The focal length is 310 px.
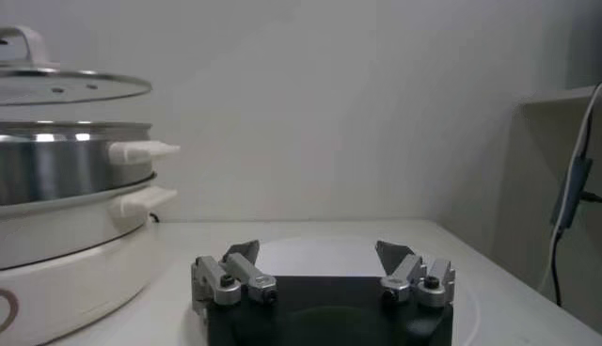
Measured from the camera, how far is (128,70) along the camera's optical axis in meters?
0.656

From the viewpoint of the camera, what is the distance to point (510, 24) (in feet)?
2.194

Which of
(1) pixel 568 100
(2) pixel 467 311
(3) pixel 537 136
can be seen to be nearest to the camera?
(2) pixel 467 311

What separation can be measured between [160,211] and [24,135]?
462 mm

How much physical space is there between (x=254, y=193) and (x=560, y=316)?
0.557 meters

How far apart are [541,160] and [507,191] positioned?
0.106 metres

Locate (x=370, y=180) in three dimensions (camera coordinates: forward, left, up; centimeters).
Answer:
(71.5, -15.2, -1.3)

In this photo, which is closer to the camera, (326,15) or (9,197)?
(9,197)

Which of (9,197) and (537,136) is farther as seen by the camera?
(537,136)

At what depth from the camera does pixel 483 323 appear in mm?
344

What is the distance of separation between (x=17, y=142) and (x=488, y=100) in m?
0.809

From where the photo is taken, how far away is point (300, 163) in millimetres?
701

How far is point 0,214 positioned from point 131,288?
16.0 cm

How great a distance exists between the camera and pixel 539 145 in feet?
2.366

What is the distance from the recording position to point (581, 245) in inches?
27.38

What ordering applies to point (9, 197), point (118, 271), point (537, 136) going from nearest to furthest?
point (9, 197)
point (118, 271)
point (537, 136)

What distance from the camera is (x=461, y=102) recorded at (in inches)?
27.34

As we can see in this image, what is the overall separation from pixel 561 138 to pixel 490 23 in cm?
31.7

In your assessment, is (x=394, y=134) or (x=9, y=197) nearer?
(x=9, y=197)

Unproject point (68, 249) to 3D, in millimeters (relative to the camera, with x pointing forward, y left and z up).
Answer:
(308, 239, -76)

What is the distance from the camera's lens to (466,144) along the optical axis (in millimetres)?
713

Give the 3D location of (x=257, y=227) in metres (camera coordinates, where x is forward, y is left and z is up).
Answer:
(0.676, 0.104, -0.115)

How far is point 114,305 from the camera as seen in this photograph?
0.353 meters
